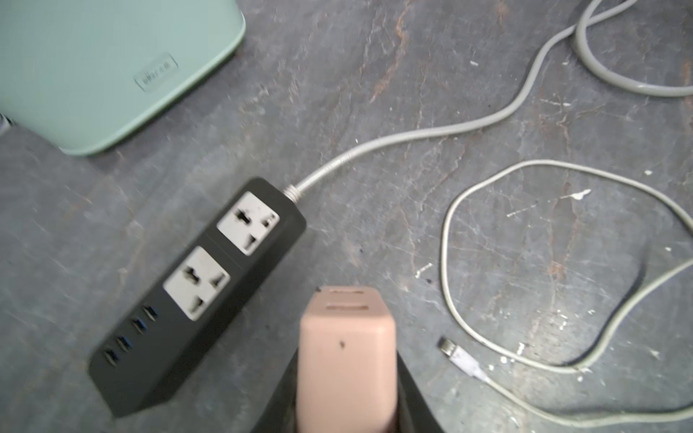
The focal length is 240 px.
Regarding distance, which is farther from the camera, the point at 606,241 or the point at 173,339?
the point at 606,241

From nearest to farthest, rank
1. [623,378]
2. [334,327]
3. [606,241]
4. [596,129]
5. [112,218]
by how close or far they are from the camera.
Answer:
[334,327] < [623,378] < [606,241] < [596,129] < [112,218]

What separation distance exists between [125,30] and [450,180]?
0.948ft

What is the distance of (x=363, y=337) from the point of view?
0.06m

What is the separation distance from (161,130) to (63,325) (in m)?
0.18

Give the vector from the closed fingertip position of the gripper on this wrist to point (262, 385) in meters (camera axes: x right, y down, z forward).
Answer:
(-0.056, 0.056, 0.070)

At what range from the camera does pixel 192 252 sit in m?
0.17

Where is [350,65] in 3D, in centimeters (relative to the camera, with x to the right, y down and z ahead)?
(0.7, -15.6, 26.3)

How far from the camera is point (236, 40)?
0.872ft

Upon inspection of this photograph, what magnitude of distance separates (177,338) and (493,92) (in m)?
0.32

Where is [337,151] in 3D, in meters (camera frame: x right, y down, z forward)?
(-0.006, -0.058, 0.225)

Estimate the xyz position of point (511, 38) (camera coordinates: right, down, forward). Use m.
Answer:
(0.174, -0.175, 0.251)

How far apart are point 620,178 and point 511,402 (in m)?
0.18

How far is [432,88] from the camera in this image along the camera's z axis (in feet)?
0.79

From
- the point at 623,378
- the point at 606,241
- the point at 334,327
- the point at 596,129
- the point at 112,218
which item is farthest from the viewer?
the point at 112,218

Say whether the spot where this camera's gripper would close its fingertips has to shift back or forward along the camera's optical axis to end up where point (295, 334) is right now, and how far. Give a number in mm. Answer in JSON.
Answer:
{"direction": "forward", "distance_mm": 79}

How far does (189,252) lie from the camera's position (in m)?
0.17

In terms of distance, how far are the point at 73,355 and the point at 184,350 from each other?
0.12 meters

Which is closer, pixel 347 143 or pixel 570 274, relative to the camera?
pixel 570 274

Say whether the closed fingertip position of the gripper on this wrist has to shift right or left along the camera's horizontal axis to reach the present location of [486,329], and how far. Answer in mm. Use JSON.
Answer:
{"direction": "right", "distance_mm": 95}

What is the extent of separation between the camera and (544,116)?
0.21m

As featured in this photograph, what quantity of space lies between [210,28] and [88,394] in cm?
30.7

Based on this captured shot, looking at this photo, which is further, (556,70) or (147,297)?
(556,70)

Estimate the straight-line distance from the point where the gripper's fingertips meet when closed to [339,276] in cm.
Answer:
9.1

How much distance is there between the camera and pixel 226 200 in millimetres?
220

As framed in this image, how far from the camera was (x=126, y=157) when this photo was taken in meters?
0.25

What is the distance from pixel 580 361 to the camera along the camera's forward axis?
151 millimetres
